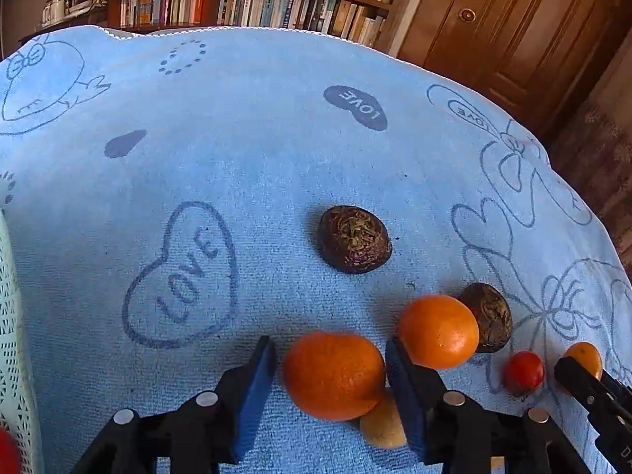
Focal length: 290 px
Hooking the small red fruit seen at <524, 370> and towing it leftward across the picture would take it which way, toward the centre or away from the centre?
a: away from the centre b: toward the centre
b
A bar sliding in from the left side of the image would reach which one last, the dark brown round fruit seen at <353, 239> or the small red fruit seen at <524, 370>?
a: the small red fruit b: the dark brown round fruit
a
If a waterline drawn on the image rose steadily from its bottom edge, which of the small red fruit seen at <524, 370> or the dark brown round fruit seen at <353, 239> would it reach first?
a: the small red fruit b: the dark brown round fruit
a
